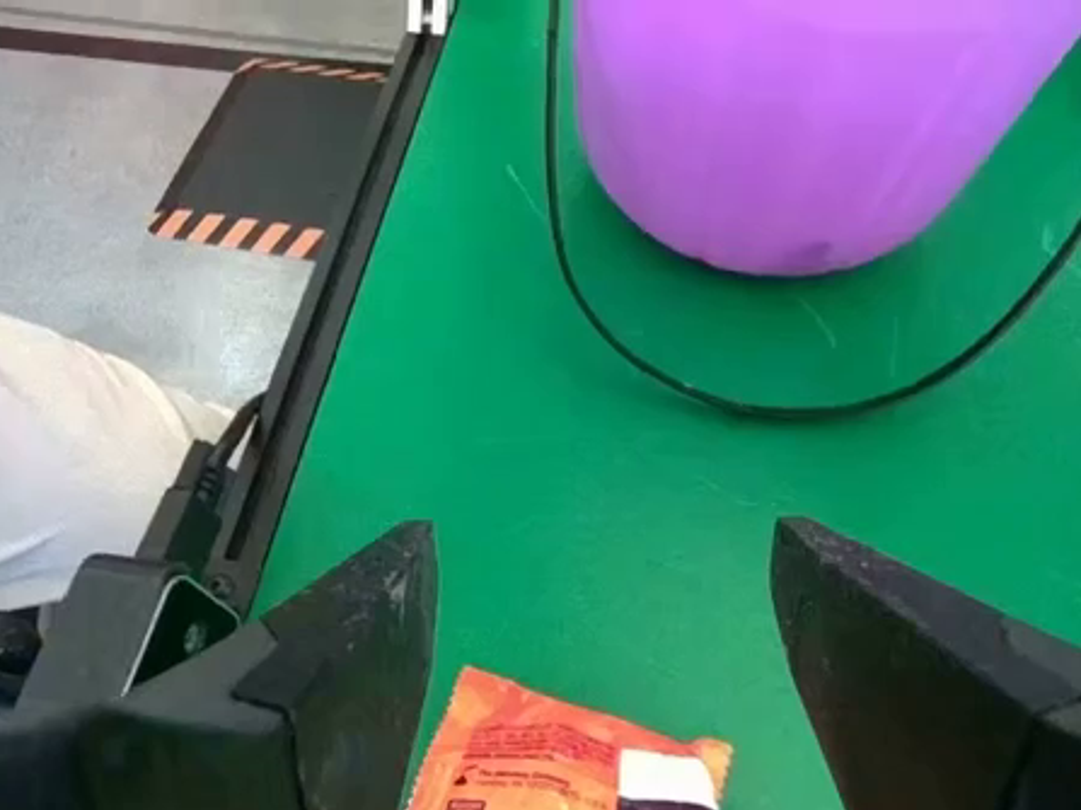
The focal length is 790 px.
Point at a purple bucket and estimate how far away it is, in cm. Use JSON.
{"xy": [796, 122], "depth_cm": 21.6}
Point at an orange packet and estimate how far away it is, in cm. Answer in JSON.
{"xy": [555, 782], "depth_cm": 19.2}
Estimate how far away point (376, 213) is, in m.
0.325
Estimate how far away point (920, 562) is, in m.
0.249
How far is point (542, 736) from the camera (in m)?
0.204
